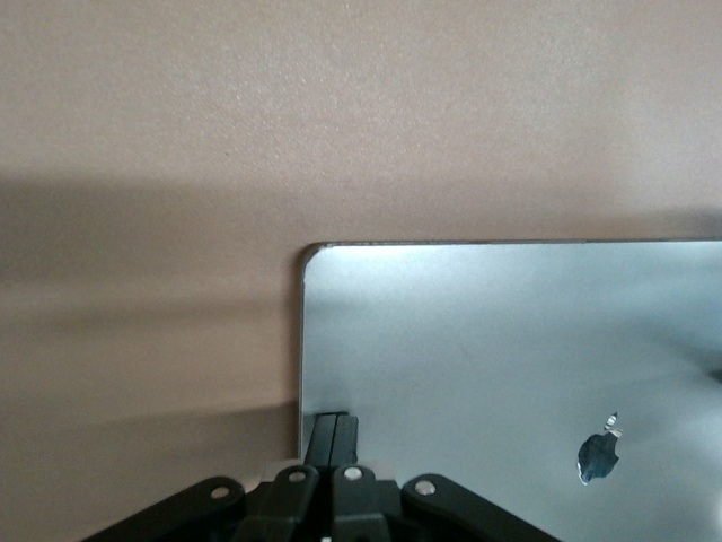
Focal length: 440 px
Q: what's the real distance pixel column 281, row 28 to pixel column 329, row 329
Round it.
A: roughly 4 inches
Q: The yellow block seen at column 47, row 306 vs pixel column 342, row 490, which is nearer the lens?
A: I can't see the yellow block here.
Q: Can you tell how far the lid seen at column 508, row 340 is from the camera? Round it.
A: roughly 7 inches
